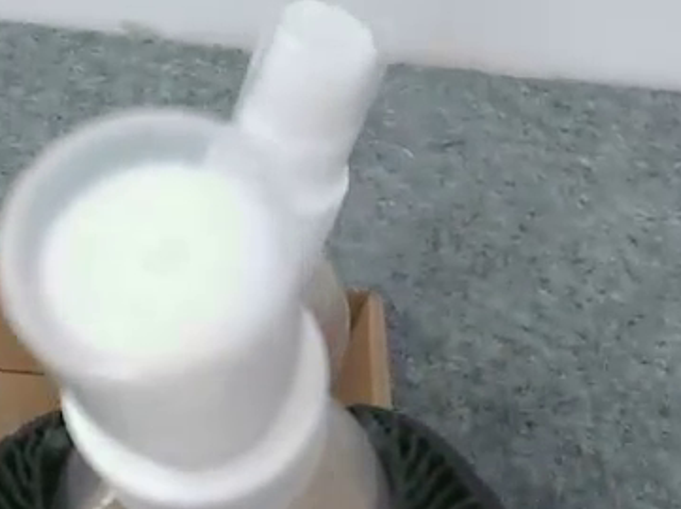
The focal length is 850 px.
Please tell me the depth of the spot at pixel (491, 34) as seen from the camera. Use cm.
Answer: 33.6 cm.
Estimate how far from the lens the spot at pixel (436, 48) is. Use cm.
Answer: 34.1 cm.
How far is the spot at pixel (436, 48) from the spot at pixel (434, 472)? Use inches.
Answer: 10.1 in.
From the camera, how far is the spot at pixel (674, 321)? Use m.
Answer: 0.286 m.
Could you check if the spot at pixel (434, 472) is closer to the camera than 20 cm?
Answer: Yep.
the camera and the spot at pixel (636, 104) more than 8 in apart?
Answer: Yep.
